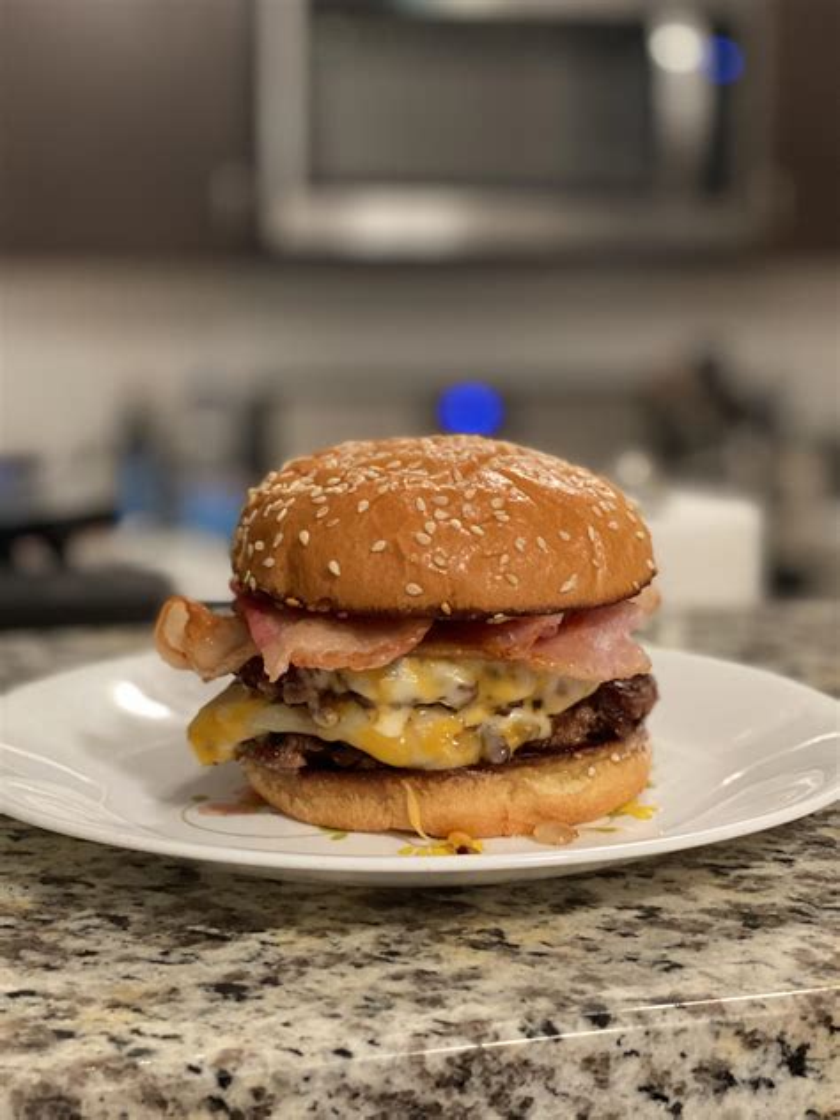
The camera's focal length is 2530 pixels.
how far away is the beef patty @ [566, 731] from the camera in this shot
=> 26.4 in.
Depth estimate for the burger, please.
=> 25.8 in.
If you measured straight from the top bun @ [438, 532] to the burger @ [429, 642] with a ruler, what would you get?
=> 1.2 in.
